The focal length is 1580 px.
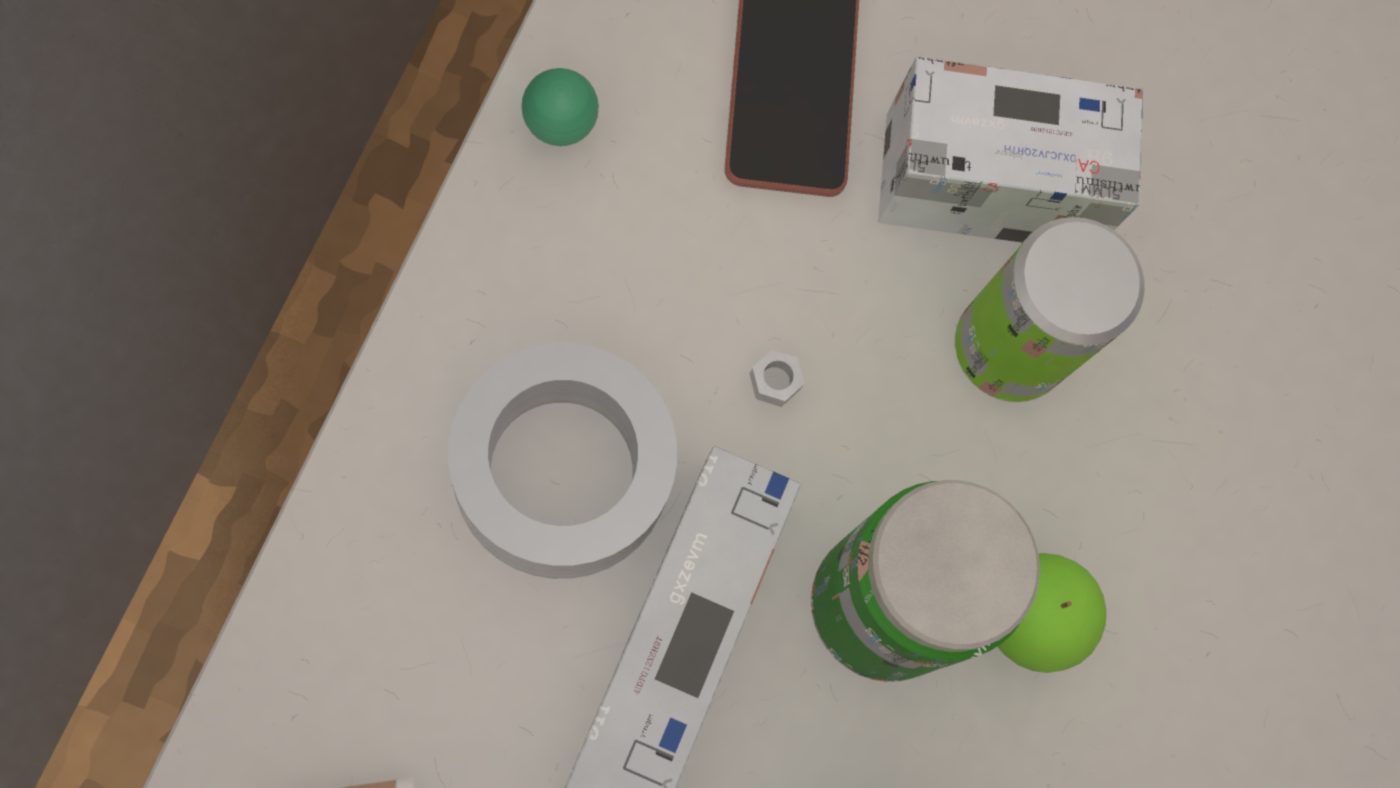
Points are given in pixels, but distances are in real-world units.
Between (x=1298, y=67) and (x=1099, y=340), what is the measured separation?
0.994 ft

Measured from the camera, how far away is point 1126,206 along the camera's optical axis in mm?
842

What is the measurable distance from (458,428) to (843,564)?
0.206 meters

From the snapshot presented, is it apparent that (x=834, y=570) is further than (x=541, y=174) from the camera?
No

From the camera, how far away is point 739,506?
0.808 m

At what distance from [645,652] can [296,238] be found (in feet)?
3.134

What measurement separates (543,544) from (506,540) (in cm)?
1.8

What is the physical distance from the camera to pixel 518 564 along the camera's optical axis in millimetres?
811

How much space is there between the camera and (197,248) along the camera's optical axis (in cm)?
134.5

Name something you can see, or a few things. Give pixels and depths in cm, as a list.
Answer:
- nut [780,363]: 86.6 cm

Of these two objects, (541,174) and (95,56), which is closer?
(541,174)

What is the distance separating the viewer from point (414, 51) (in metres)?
1.752

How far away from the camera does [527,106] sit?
864 millimetres

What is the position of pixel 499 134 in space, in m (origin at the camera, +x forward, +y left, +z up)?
(0.893, 0.113, 0.146)

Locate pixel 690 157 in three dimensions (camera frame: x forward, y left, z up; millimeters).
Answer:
(901, 5, 135)

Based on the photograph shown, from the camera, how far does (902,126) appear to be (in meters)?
0.863

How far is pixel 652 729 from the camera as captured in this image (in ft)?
2.543

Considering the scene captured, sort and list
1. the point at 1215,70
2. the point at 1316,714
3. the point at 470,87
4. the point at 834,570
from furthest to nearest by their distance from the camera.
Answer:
1. the point at 470,87
2. the point at 1215,70
3. the point at 1316,714
4. the point at 834,570
